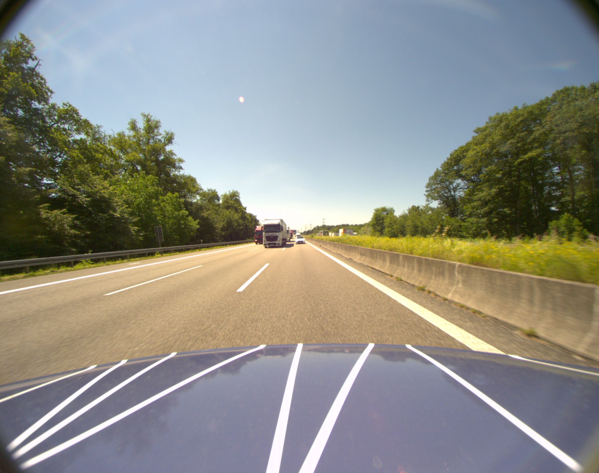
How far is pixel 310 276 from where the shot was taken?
8413mm

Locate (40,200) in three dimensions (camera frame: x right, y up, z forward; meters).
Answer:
(-20.14, 2.97, 16.25)

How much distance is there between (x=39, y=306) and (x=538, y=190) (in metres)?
61.5

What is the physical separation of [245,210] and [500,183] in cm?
6643

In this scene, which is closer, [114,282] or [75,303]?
[75,303]

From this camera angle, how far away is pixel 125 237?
21271 mm

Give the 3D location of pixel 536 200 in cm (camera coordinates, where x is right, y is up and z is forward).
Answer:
(4683, 757, 4182)

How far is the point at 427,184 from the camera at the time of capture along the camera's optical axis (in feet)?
240

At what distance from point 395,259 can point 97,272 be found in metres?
15.0

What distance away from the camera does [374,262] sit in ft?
30.1

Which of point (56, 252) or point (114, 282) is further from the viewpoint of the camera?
point (56, 252)

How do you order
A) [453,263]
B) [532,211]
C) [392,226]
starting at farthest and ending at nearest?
[392,226]
[532,211]
[453,263]

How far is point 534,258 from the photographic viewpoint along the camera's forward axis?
442cm

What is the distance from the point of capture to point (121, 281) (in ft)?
27.8

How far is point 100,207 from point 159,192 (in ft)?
24.5

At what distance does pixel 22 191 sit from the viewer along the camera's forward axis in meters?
15.0

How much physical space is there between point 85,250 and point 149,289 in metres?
18.1

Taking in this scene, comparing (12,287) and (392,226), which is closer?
(12,287)

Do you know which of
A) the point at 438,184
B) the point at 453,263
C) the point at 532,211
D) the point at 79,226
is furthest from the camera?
the point at 438,184

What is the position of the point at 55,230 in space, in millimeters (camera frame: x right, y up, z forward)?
(-17904, 580, 15374)

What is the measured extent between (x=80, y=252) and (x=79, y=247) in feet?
3.86

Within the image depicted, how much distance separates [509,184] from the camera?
3717 centimetres

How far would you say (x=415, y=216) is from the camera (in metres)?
50.6
